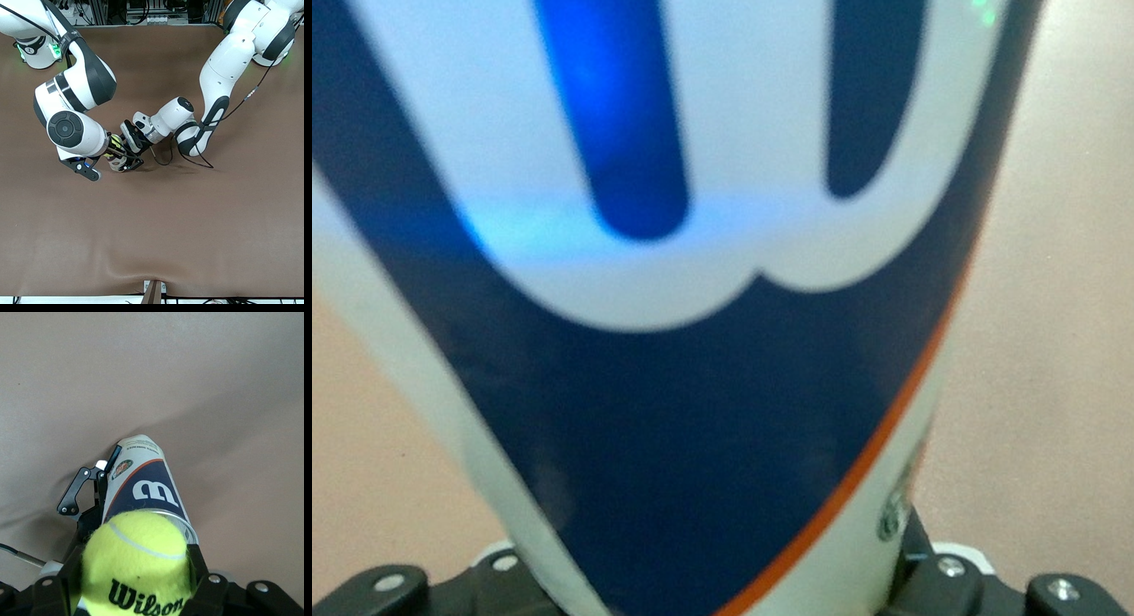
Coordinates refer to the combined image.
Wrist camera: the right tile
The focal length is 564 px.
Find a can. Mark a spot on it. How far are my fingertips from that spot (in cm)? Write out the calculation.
Where the fingertips would meet: pixel (744, 529), depth ≈ 16.4 cm
Can: pixel (720, 326), depth ≈ 5.3 cm
Forward = object depth - fingertip depth = 5.3 - 16.4 = -11.1 cm
Right of the fingertips ≈ 0.5 cm
Down from the fingertips ≈ -6.1 cm
Distance = √(forward² + right² + down²) = √((-11.1)² + 0.5² + (-6.1)²) = 12.7 cm
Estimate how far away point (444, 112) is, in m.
0.042
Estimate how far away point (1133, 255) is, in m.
0.296
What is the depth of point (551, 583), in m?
0.084
